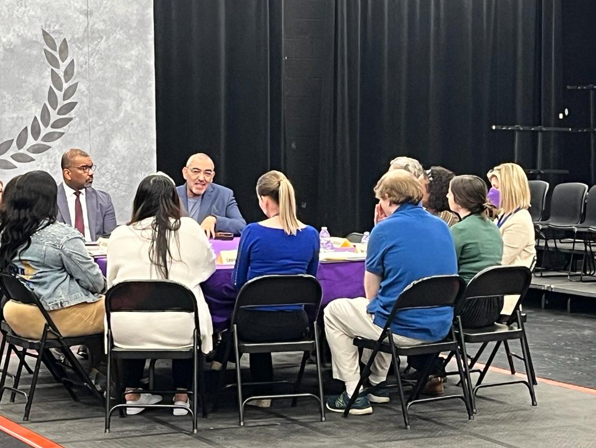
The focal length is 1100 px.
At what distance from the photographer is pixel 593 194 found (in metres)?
9.52

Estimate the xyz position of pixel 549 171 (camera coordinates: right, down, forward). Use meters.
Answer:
(2.64, -0.55, 11.56)

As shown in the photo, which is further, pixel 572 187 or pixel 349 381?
pixel 572 187

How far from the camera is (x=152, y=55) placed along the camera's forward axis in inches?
387

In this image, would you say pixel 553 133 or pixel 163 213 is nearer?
pixel 163 213

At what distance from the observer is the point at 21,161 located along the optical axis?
9.35 metres

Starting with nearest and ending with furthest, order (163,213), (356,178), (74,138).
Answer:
(163,213)
(74,138)
(356,178)

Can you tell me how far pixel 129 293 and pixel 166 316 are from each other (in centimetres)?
19

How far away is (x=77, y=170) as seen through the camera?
6.48 metres

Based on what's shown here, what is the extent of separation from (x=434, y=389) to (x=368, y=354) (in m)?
0.40

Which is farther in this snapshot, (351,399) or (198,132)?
(198,132)

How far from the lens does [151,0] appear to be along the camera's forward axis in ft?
32.1

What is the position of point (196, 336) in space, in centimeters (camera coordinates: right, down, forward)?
(-44, 49, 480)

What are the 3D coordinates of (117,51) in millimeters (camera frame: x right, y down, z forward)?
(-1589, -1518, 9673)

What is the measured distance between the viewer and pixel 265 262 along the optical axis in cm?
495

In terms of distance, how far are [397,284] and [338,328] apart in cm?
41

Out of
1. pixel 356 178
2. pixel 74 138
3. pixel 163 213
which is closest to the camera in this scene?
pixel 163 213

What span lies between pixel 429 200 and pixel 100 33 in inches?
179

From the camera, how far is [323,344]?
6.27 m

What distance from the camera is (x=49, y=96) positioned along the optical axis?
943cm

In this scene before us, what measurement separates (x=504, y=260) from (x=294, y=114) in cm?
544

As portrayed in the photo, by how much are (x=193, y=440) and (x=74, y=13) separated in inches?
227

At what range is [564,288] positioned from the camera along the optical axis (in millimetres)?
8943
